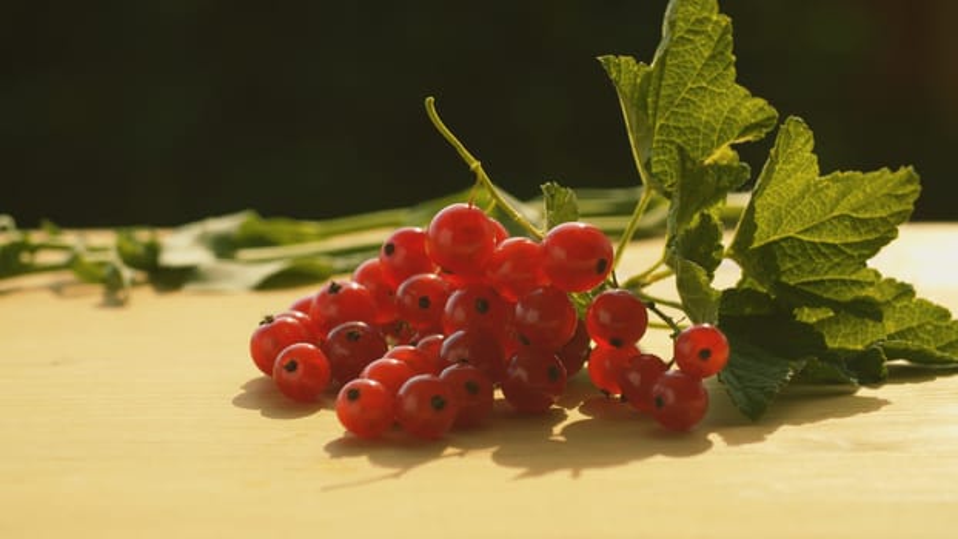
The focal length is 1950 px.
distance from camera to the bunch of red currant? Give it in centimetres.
26.9 cm
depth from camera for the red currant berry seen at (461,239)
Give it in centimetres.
26.8 cm
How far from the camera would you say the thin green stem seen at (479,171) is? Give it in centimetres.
26.8 cm
